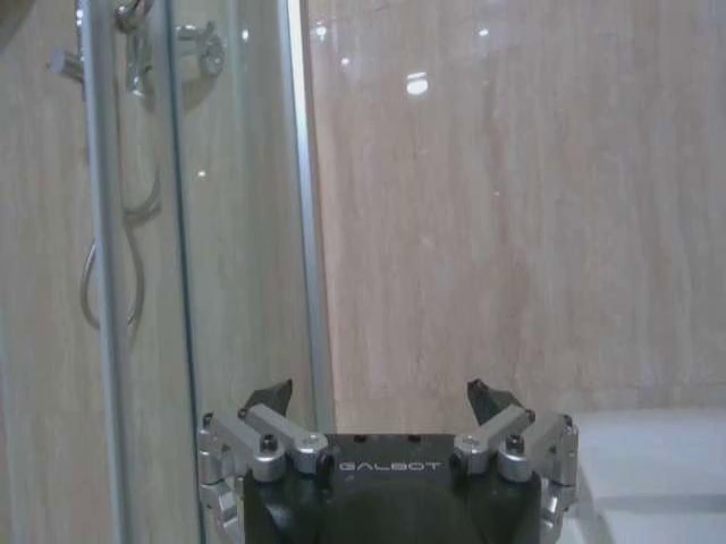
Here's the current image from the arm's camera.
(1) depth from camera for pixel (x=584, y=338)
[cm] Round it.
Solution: I'd say 68 cm.
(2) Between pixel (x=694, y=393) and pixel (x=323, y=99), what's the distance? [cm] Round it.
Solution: I'd say 80 cm.
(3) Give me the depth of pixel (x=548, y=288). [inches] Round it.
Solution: Around 27 in.
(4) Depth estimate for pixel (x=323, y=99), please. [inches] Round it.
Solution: Pixel (x=323, y=99) sits about 32 in away.
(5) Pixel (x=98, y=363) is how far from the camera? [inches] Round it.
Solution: It's roughly 35 in from the lens.
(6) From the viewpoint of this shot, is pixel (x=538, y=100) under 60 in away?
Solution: yep
